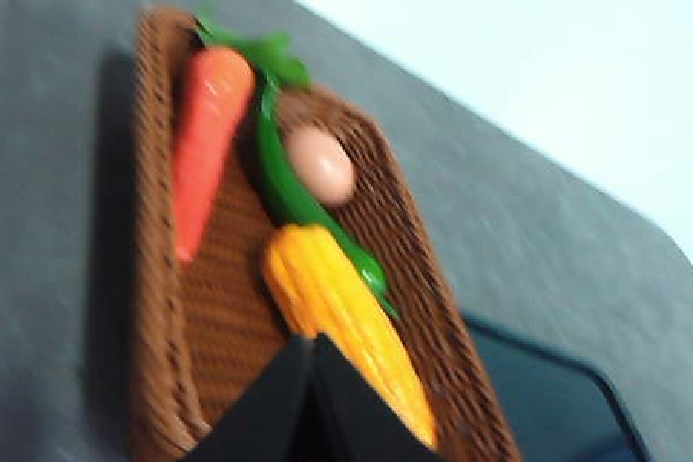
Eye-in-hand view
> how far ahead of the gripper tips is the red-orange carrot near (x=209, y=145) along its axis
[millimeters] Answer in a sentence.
Along the gripper's pointing direction, the red-orange carrot near (x=209, y=145) lies ahead of the fingertips by 256 millimeters.
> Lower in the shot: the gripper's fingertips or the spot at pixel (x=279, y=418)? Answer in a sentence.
The spot at pixel (x=279, y=418) is lower in the shot.
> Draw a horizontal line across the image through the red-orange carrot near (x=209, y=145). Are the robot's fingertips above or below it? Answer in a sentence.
In the image, the robot's fingertips are below the red-orange carrot near (x=209, y=145).
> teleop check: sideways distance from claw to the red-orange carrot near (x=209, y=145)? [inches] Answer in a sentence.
The side offset from the fingertips to the red-orange carrot near (x=209, y=145) works out to 2 inches to the left.
